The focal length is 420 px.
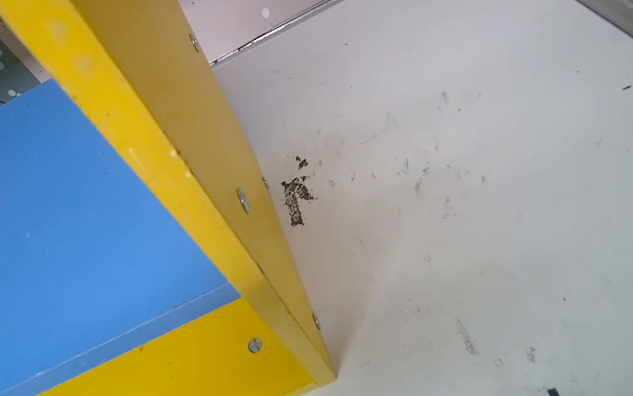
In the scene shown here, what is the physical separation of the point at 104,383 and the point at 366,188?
0.237m

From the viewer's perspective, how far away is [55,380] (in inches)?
5.87

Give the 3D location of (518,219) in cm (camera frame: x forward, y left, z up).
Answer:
(29.2, -13.1, -1.4)

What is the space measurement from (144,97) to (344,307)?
0.728 feet

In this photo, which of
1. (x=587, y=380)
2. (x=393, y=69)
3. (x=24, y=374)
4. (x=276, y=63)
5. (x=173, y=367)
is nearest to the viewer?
(x=24, y=374)

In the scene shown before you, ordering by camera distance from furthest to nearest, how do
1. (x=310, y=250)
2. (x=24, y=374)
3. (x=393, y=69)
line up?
(x=393, y=69), (x=310, y=250), (x=24, y=374)

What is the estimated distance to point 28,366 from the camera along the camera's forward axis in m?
0.147

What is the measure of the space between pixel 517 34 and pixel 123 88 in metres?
0.384

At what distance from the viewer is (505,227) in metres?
0.291

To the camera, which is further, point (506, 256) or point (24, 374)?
point (506, 256)

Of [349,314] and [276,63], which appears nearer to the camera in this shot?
[349,314]

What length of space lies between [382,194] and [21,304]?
0.800 feet

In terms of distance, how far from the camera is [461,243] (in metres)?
0.291

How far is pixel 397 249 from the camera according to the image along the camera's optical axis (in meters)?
0.299

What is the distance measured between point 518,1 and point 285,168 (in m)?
0.256

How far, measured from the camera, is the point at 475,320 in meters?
0.262

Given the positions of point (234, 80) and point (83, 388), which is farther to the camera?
point (234, 80)

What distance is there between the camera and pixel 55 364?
0.145 meters

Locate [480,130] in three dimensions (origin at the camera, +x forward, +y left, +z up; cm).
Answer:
(33.9, -12.3, 4.8)

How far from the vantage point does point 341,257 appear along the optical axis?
0.306 m

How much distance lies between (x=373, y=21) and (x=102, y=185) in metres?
0.342

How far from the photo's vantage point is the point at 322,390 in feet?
0.844

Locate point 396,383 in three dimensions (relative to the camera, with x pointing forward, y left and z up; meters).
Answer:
(0.251, -0.046, -0.104)
